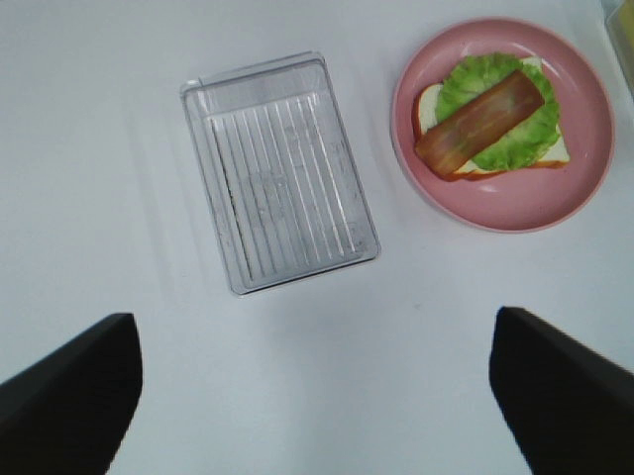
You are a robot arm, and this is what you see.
The off-center distance of the lettuce from the gripper centerline is 20.1 centimeters right.
The arm's lateral step to align the jaws with the bacon strip is 15.6 centimeters right.
Horizontally, the bread slice is offset from the gripper to the right.
